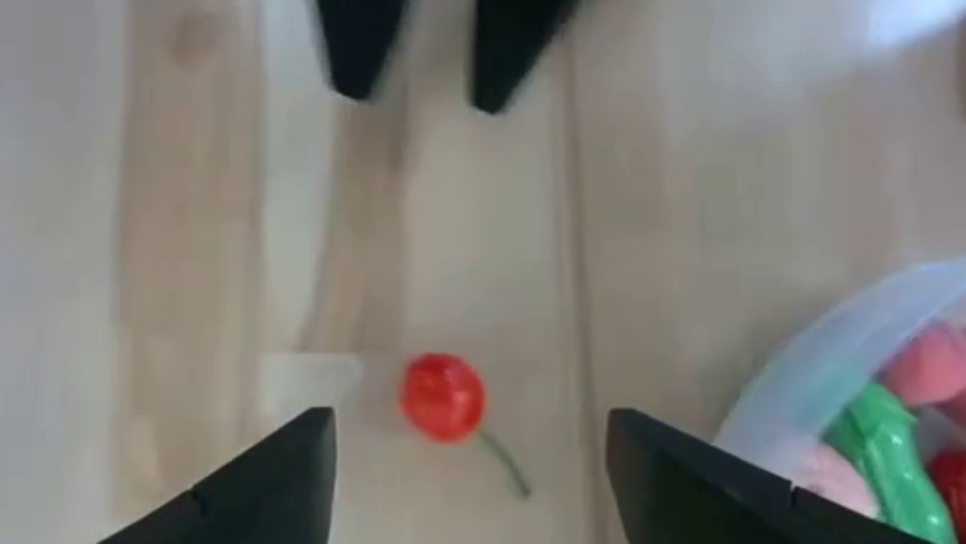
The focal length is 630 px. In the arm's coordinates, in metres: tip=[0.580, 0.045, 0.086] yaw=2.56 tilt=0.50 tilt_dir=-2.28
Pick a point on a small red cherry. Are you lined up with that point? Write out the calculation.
Small red cherry: pixel (442, 396)
Going straight down, the gripper lands at: (456, 430)
Offset right in the picture: about -0.003 m
Offset up in the picture: about 0.009 m
Picture right, in the arm's axes = (cos(yaw), sin(yaw)) = (cos(2.56), sin(2.56)) = (-0.836, 0.549)
Picture up, in the arm's axes = (-sin(yaw), cos(yaw)) = (-0.549, -0.836)
Move = offset right * picture right + offset up * picture up = -0.003 * (-0.836, 0.549) + 0.009 * (-0.549, -0.836) = (-0.002, -0.009) m
Target = tip + move = (0.580, 0.045) + (-0.002, -0.009) = (0.578, 0.036) m
Distance to move = sqrt((-0.002)^2 + (-0.009)^2) = 0.009 m
Lined up (within 0.02 m)? 0.009 < 0.02, so yes
